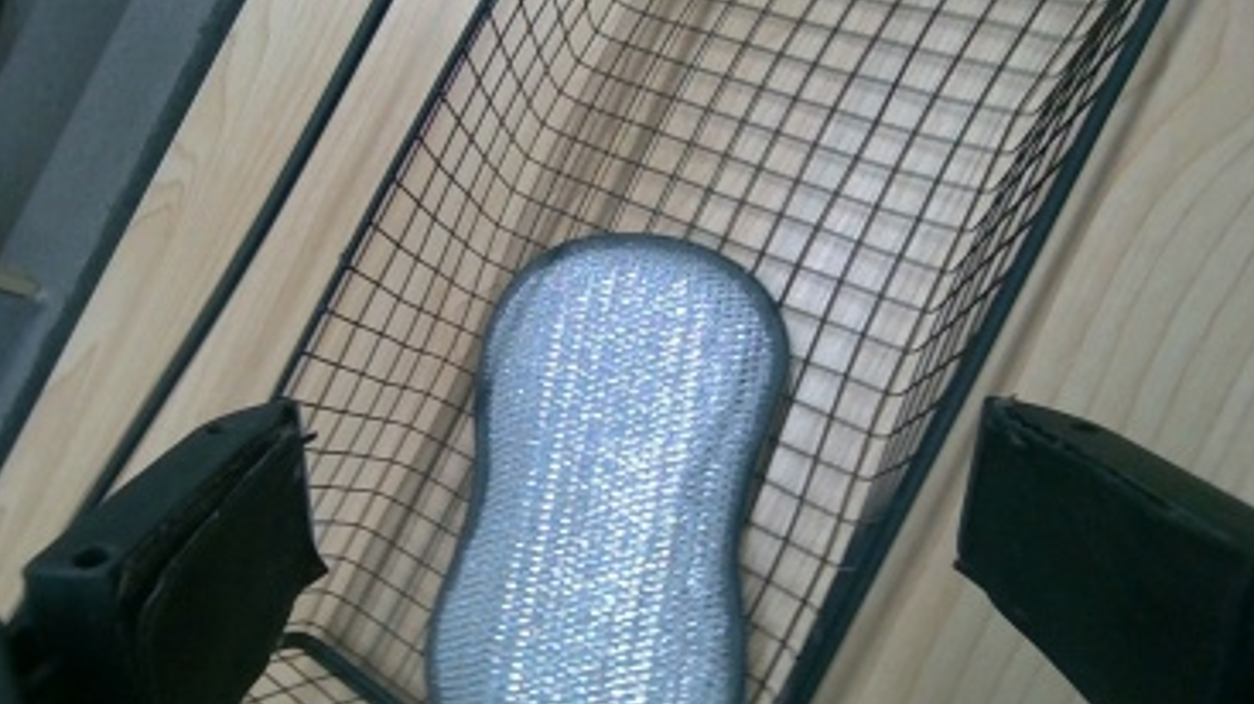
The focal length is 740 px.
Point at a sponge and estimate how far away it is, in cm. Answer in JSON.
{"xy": [606, 528], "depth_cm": 21.9}
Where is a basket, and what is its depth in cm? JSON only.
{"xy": [924, 442], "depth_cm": 13.8}
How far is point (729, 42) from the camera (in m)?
0.255
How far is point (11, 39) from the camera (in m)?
1.382
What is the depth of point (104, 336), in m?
0.336
